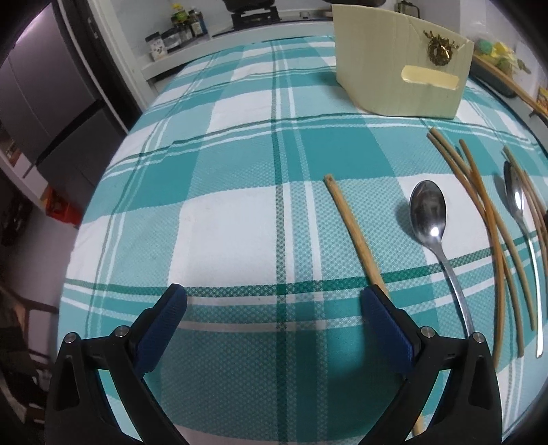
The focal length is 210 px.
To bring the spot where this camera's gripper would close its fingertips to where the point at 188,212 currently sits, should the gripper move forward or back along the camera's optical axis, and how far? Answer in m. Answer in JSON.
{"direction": "forward", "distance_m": 0.030}

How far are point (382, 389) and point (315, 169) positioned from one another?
0.523ft

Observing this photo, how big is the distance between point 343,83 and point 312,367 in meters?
0.30

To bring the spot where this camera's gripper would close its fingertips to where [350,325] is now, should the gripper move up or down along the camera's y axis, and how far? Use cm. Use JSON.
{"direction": "down", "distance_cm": 1.9}

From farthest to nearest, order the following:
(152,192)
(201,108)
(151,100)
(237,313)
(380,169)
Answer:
1. (151,100)
2. (201,108)
3. (152,192)
4. (380,169)
5. (237,313)

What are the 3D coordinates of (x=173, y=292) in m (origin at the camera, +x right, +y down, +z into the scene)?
(-0.052, 0.035, 0.098)

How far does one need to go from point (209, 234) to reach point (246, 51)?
0.54 m

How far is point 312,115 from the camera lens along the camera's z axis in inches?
7.87

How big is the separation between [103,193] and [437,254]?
1.142 ft

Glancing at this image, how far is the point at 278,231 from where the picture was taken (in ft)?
0.45

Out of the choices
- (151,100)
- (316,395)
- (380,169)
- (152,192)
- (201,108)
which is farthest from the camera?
(151,100)

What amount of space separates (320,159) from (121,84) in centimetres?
71.7

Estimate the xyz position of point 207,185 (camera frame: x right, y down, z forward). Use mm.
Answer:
(-55, -35, 172)

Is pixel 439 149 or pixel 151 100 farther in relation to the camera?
pixel 151 100

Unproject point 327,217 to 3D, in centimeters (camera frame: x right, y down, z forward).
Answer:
(3.7, -0.6, 13.7)

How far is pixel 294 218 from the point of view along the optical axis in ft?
0.46

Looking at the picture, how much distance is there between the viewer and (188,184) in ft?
0.58

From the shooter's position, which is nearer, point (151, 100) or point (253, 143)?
point (253, 143)

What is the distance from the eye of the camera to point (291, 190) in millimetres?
153

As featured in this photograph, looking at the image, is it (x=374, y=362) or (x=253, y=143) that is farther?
(x=253, y=143)

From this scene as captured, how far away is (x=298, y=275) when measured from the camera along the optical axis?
121 mm

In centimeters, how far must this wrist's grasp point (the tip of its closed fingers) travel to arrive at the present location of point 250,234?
3.4

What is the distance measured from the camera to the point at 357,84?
0.601ft

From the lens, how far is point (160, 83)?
1.750ft

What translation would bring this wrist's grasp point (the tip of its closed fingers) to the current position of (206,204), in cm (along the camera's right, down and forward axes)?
(-5.2, -5.2, 3.0)

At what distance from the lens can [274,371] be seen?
3.74 inches

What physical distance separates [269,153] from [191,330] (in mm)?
151
